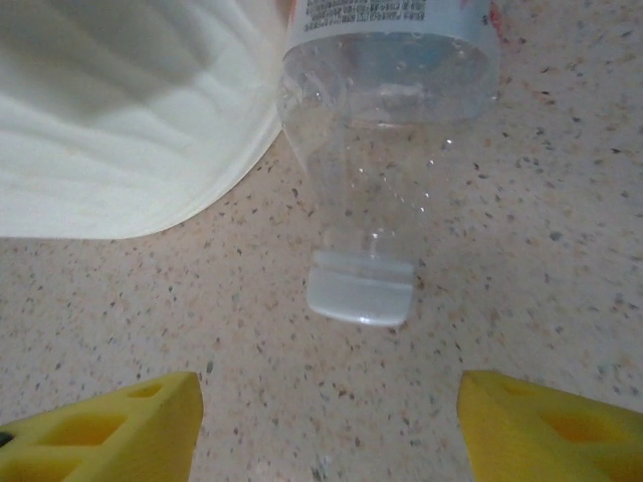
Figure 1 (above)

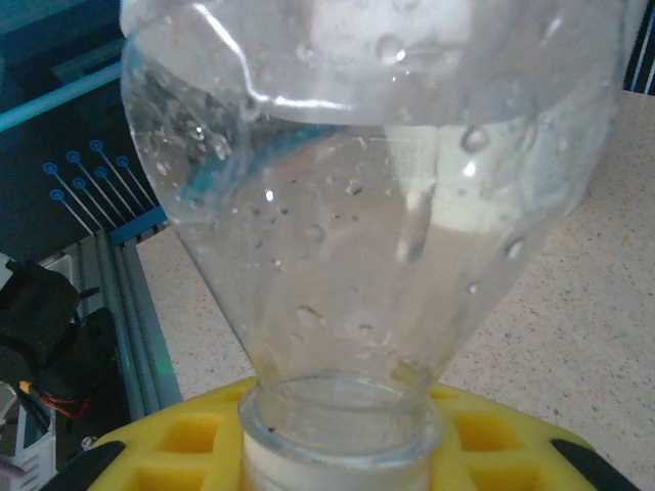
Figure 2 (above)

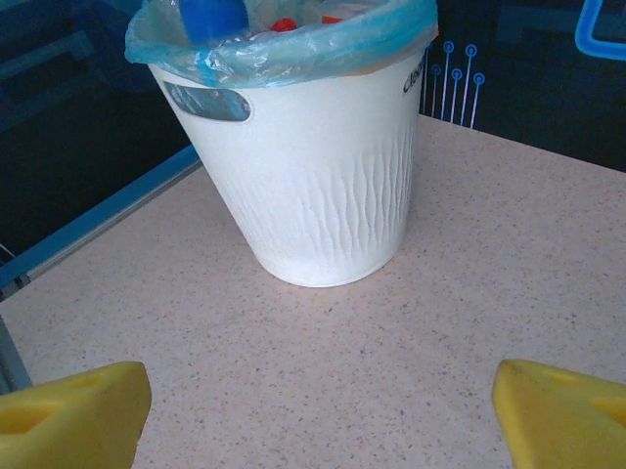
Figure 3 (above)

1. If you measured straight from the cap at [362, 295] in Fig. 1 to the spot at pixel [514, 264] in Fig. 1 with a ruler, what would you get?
approximately 63 mm
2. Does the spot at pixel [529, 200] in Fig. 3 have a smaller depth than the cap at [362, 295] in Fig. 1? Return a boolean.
false
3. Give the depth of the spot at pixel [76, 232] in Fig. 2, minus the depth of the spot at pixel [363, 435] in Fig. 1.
514 mm
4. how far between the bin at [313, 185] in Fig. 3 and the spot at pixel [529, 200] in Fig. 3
approximately 336 mm
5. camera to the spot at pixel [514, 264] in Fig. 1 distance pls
approximately 137 mm
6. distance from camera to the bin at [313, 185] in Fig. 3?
approximately 334 mm
